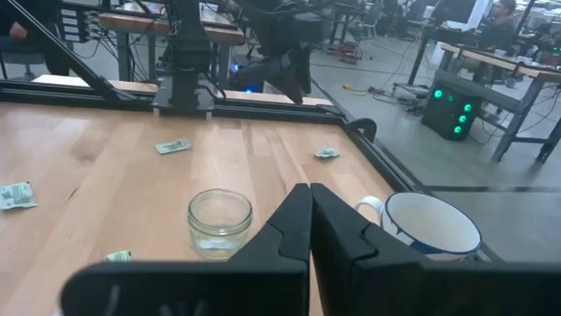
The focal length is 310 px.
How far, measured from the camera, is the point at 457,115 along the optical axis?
3435 millimetres

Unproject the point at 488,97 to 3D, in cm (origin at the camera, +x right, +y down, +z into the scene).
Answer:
(218.0, -63.1, 325.1)

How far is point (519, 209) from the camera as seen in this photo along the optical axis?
7.743 feet

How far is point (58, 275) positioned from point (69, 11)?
2152 millimetres

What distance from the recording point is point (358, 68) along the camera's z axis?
470.1 cm

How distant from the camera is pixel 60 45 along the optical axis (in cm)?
59.1

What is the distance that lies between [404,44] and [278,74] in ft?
14.803

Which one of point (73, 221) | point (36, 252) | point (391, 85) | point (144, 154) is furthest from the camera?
point (391, 85)

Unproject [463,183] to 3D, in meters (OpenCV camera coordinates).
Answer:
(1.521, 0.213, 2.595)

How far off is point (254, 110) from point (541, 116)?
13.541 ft

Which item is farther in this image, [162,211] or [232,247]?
[162,211]

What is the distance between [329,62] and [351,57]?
13.91 inches

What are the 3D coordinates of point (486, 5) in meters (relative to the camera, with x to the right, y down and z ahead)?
(2.171, -1.608, 3.247)

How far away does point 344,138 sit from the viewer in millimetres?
718

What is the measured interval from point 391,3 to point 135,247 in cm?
480.3

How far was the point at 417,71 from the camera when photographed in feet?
13.820

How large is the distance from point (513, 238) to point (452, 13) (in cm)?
258.5

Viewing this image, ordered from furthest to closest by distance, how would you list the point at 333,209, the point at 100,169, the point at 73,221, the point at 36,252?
1. the point at 100,169
2. the point at 73,221
3. the point at 36,252
4. the point at 333,209

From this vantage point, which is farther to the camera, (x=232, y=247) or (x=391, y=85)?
(x=391, y=85)

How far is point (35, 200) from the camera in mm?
381

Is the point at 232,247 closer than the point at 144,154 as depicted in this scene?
Yes

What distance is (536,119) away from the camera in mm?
3487

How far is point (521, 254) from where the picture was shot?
6.206ft
